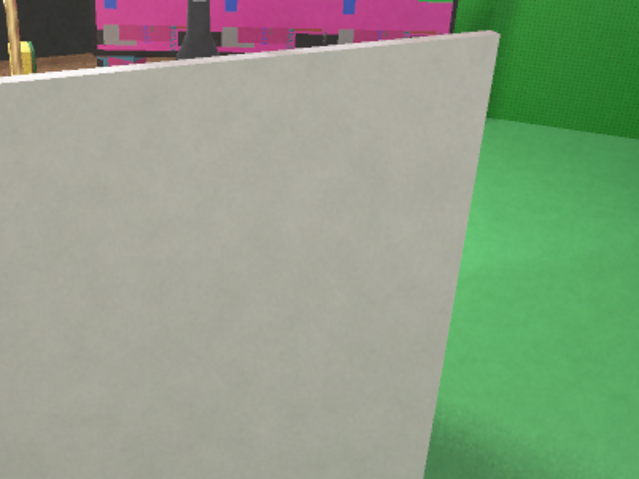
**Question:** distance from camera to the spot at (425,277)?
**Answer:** 1.19 metres

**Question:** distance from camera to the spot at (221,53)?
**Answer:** 1.26 metres

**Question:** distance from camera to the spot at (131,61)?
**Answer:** 1.41 metres

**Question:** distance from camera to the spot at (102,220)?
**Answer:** 0.88 metres

